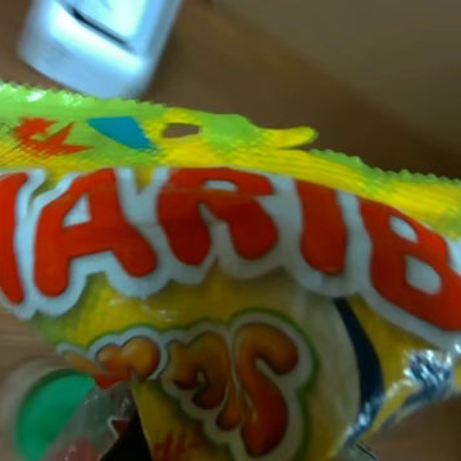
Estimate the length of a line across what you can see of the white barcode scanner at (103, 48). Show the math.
Physical span ≈ 12.1 cm
Opposite edges: (19, 48), (161, 48)
Span in the image = 161 - 19 = 142 px
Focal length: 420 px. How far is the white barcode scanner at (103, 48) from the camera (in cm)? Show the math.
Distance = focal length × physical span / span in the image = 420 × 12.1 / 142 = 35.8 cm
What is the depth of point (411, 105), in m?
0.653
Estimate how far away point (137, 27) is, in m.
0.350
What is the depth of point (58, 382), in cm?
26.3
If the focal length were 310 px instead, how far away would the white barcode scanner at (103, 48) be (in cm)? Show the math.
Distance = focal length × physical span / span in the image = 310 × 12.1 / 142 = 26.4 cm
